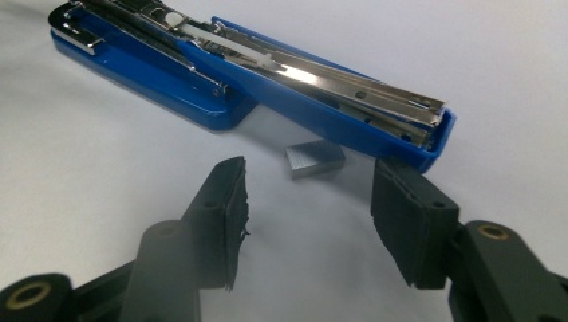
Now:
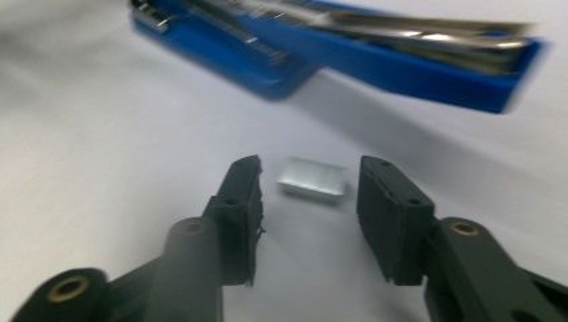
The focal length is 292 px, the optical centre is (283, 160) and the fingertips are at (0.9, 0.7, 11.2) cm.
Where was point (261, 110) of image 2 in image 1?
[208, 140]
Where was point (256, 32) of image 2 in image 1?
[199, 62]
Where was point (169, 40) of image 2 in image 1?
[101, 63]
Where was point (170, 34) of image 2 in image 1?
[103, 56]
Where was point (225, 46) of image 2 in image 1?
[165, 72]
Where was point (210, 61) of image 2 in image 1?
[150, 87]
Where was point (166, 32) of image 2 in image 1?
[98, 54]
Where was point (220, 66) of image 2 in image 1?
[161, 93]
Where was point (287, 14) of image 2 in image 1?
[231, 49]
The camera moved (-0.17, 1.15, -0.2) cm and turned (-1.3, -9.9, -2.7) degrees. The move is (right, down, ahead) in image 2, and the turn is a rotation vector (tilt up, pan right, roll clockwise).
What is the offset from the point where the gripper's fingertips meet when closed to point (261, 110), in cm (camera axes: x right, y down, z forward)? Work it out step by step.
In image 1: (208, 140)
Lens distortion: small
With the camera's turn undone = (208, 140) rotated by (1.3, 9.9, 2.7) degrees = (261, 132)
Shift in y = 132 - 110 = 22 px
Pixels from centre = 132 - 160 = -28 px
Depth = (focal length * move down - pixels from centre * move ahead) / shift = (292 * 1.15 - (-28) * (-0.2)) / 22 = (335.8 - 5.6) / 22 = 330.2 / 22 = 15.0 cm
Right of the camera = (x - centre x) * depth / focal length = (261 - 283) * 15.0 / 292 = -1.1 cm
Down from the camera = (y - centre y) * depth / focal length = (110 - 160) * 15.0 / 292 = -2.6 cm
From the fingertips = (right, down, depth) - fingertips = (-1.1, -2.6, 15.0) - (0.9, 0.7, 11.2) = (-2.0, -3.3, 3.8) cm
Between the fingers? no
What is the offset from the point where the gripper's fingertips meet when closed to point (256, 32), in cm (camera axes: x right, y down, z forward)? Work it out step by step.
In image 1: (199, 62)
Lens distortion: small
With the camera's turn undone = (199, 62) rotated by (1.3, 9.9, 2.7) degrees = (256, 55)
Shift in y = 55 - 32 = 23 px
Pixels from centre = 55 - 160 = -105 px
Depth = (focal length * move down - pixels from centre * move ahead) / shift = (292 * 1.15 - (-105) * (-0.2)) / 23 = (335.8 - 21) / 23 = 314.8 / 23 = 13.7 cm
Right of the camera = (x - centre x) * depth / focal length = (256 - 283) * 13.7 / 292 = -1.3 cm
Down from the camera = (y - centre y) * depth / focal length = (32 - 160) * 13.7 / 292 = -6.0 cm
From the fingertips = (right, down, depth) - fingertips = (-1.3, -6.0, 13.7) - (0.9, 0.7, 11.2) = (-2.2, -6.7, 2.5) cm
Between the fingers? no
